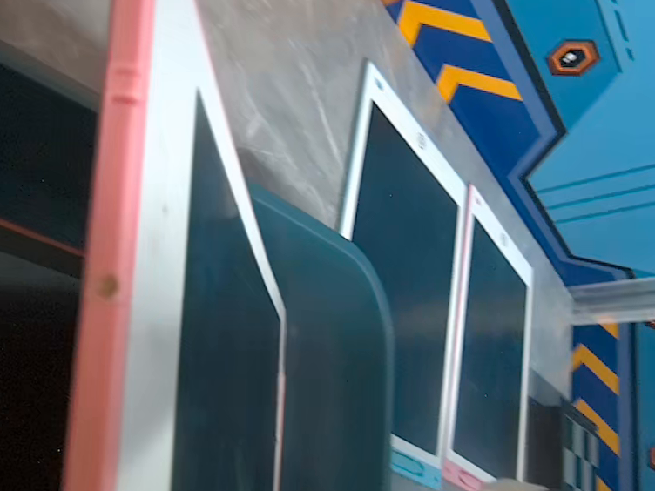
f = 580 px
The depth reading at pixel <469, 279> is 23.3 inches.
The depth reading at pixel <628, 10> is 21.4 inches.
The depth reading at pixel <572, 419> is 27.8 inches.
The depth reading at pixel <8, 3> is 9.7 inches.
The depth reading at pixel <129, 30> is 2.8 inches.
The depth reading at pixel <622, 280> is 35.7 inches.
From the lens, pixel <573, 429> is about 27.6 inches away.
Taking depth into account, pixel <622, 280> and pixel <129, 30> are 37.6 inches apart.
